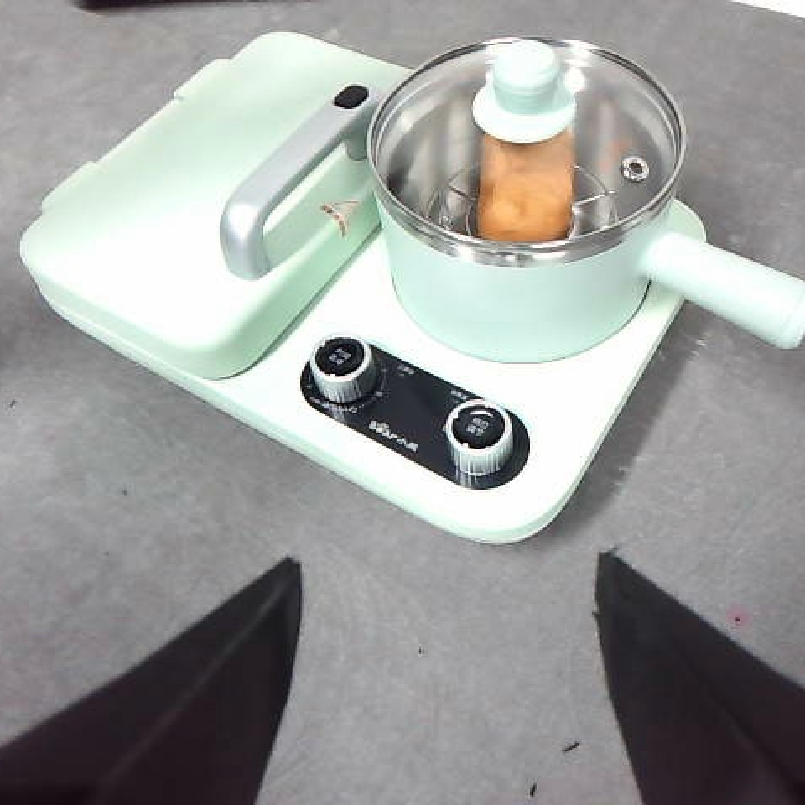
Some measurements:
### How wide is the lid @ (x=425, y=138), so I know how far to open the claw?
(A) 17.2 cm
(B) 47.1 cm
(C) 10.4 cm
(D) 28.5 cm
C

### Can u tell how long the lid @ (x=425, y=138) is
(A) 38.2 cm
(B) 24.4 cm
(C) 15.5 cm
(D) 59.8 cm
C

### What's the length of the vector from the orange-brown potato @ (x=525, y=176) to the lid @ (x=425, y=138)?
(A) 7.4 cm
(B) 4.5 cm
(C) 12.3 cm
A

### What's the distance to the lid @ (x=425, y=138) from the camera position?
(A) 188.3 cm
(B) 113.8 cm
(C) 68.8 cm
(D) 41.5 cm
D

